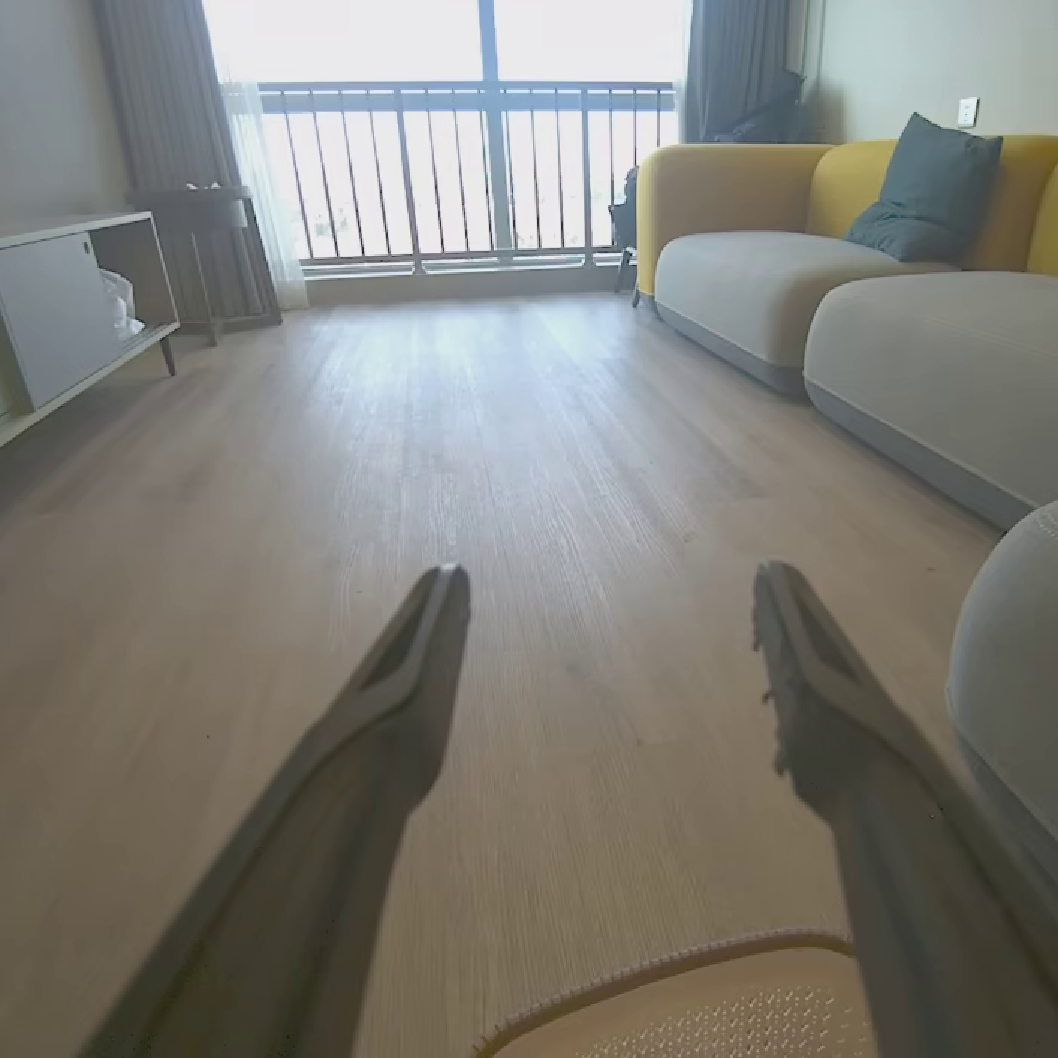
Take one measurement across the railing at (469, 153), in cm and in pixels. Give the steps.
Physical size ≈ 74.1 cm
Endpoints: (469, 83), (470, 259)
Size in the image = √((470 − 469)² + (259 − 83)²) = 176 px
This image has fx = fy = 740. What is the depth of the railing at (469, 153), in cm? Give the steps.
Distance = focal length × physical size ÷ size in the image = 740 × 74.1 ÷ 176 = 311.6 cm
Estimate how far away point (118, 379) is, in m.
2.247
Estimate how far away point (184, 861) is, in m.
0.699
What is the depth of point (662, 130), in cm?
336.9
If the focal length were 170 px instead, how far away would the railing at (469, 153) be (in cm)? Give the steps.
Distance = focal length × physical size ÷ size in the image = 170 × 74.1 ÷ 176 = 71.6 cm
